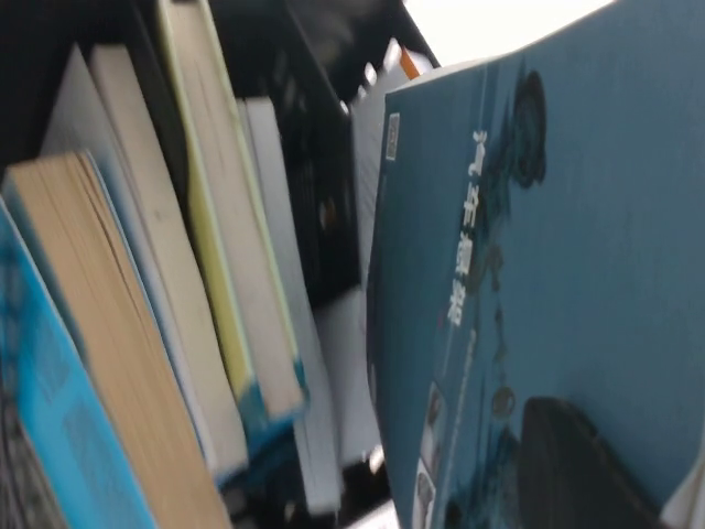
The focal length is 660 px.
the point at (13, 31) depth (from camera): 27.9 cm
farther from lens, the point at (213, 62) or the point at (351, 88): the point at (351, 88)
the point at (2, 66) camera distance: 29.1 cm
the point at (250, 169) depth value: 27.9 cm
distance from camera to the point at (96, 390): 24.7 cm
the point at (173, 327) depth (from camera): 26.0 cm
